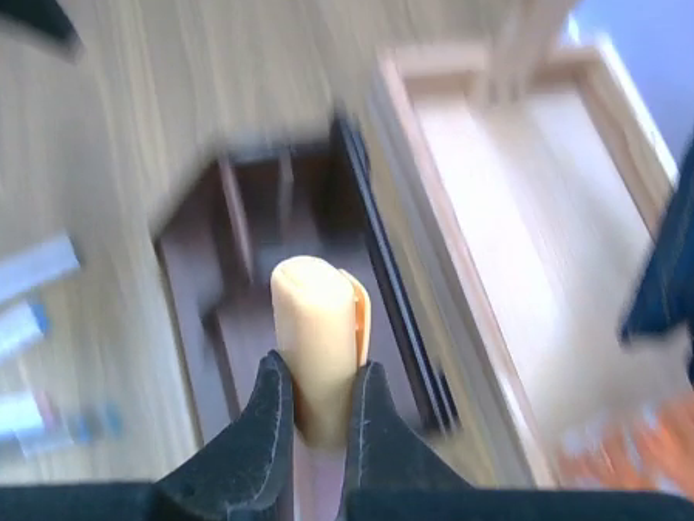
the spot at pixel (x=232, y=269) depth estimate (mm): 406
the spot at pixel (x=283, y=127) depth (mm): 534
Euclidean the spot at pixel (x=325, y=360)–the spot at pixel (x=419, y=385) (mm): 186
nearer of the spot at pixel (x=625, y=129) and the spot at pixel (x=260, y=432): spot at pixel (x=260, y=432)
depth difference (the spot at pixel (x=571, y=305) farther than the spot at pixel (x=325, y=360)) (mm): 369
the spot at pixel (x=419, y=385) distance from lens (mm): 308
